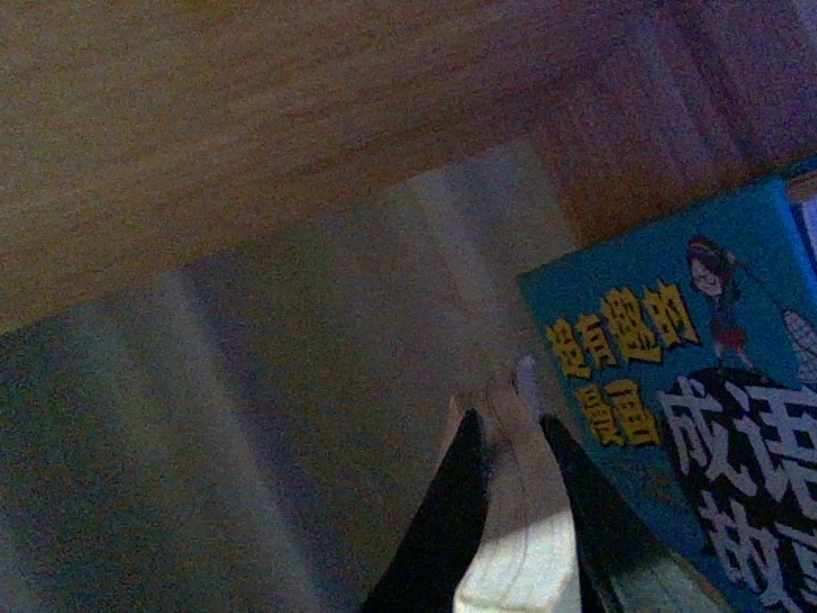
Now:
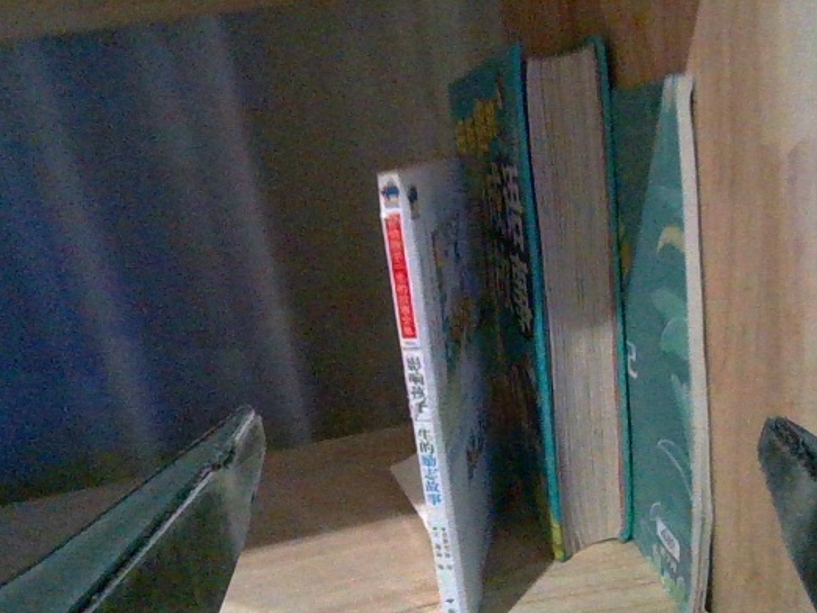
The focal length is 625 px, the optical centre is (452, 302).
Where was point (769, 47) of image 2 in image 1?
out of view
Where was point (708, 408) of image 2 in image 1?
out of view
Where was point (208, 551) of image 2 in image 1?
on the gripper
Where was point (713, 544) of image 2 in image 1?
out of view
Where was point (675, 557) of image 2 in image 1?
out of view
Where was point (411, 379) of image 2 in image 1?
out of view
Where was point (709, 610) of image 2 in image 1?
out of view
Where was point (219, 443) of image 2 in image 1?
on the gripper
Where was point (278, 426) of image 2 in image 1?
out of view
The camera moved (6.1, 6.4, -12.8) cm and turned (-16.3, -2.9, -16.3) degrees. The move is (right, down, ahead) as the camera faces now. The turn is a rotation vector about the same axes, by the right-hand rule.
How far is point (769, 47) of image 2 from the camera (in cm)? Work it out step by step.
Same point in image 1: out of view, so can't triangulate
Depth by eye ~ 17.3 cm
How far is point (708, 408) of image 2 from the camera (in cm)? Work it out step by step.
Same point in image 1: out of view, so can't triangulate
Depth by eye ~ 24.3 cm
